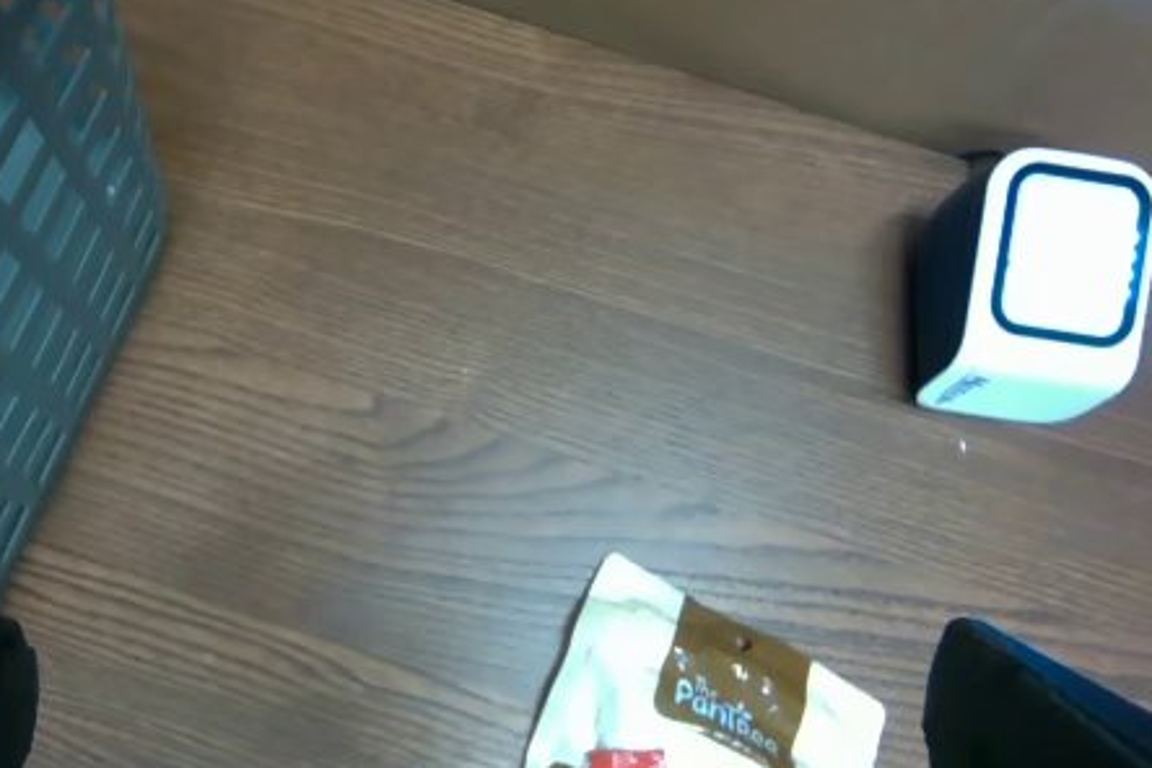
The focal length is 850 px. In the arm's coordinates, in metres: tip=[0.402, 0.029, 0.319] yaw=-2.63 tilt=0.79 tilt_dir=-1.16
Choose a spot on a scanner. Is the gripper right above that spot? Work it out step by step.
Scanner: at (1052, 284)
Where the gripper would land: (397, 657)
Error right in the picture: about 0.309 m
Error up in the picture: about 0.173 m
Picture right, in the arm's axes = (cos(yaw), sin(yaw)) = (cos(-2.63), sin(-2.63)) = (-0.872, -0.490)
Picture up, in the arm's axes = (-sin(yaw), cos(yaw)) = (0.490, -0.872)
Move = error right * picture right + error up * picture up = 0.309 * (-0.872, -0.490) + 0.173 * (0.490, -0.872) = (-0.185, -0.302) m
Target = tip + move = (0.402, 0.029) + (-0.185, -0.302) = (0.217, -0.273) m
Length of the move = sqrt((-0.185)^2 + (-0.302)^2) = 0.354 m
Lined up (within 0.02 m)? 0.354 >= 0.02, so no
